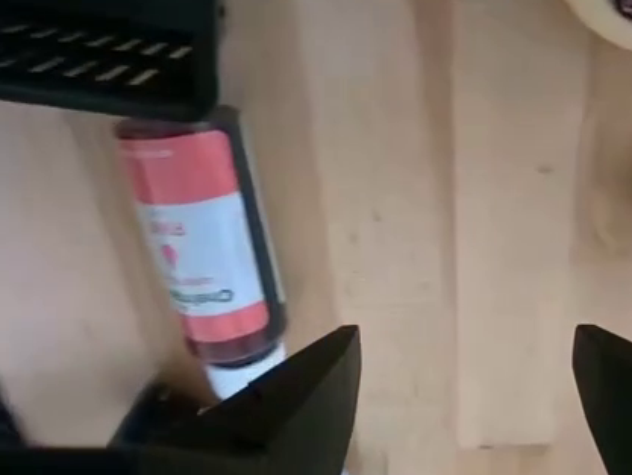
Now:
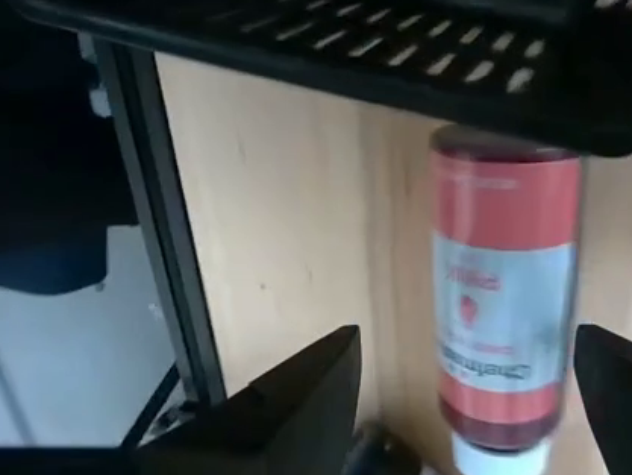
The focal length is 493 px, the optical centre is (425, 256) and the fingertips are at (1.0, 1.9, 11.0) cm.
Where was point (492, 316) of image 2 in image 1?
[187, 256]
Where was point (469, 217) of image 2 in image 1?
[149, 183]
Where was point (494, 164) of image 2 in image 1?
[154, 140]
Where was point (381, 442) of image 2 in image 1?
[155, 395]
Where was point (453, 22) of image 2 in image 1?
[115, 36]
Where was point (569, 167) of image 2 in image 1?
[211, 136]
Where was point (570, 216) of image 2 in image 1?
[228, 172]
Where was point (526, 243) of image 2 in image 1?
[197, 195]
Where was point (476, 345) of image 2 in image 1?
[184, 281]
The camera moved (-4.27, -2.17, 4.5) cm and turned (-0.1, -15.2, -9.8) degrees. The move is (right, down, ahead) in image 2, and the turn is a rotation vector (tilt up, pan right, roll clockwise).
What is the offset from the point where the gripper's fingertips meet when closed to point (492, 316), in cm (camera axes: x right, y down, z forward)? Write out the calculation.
Same point in image 1: (187, 256)
Lens distortion: small
Corrected for the turn = (187, 256) rotated by (0.1, 15.2, 9.8) degrees = (336, 229)
Parallax in x = 336 - 492 = -156 px
Pixels from centre = 336 - 425 = -89 px
Depth = (focal length * move right - pixels from centre * move ahead) / parallax = (493 * (-4.27) - (-89) * 4.5) / (-156) = (-2105.11 - (-400.5)) / (-156) = -1704.61 / (-156) = 10.9 cm
Right of the camera = (x - centre x) * depth / focal length = (492 - 425) * 10.9 / 493 = 1.5 cm
Down from the camera = (y - centre y) * depth / focal length = (316 - 256) * 10.9 / 493 = 1.3 cm
From the fingertips = (right, down, depth) - fingertips = (1.5, 1.3, 10.9) - (1.0, 1.9, 11.0) = (0.5, -0.6, -0.1) cm
Would closing now pinch that exact spot? yes
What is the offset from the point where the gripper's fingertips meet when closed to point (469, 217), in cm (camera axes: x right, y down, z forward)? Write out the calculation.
Same point in image 1: (149, 183)
Lens distortion: small
Corrected for the turn = (149, 183) rotated by (0.1, 15.2, 9.8) degrees = (315, 158)
Parallax in x = 315 - 469 = -154 px
Pixels from centre = 315 - 425 = -110 px
Depth = (focal length * move right - pixels from centre * move ahead) / parallax = (493 * (-4.27) - (-110) * 4.5) / (-154) = (-2105.11 - (-495)) / (-154) = -1610.11 / (-154) = 10.5 cm
Right of the camera = (x - centre x) * depth / focal length = (469 - 425) * 10.5 / 493 = 0.9 cm
Down from the camera = (y - centre y) * depth / focal length = (217 - 256) * 10.5 / 493 = -0.8 cm
From the fingertips = (right, down, depth) - fingertips = (0.9, -0.8, 10.5) - (1.0, 1.9, 11.0) = (-0.1, -2.7, -0.5) cm
Would closing now pinch that exact spot? no
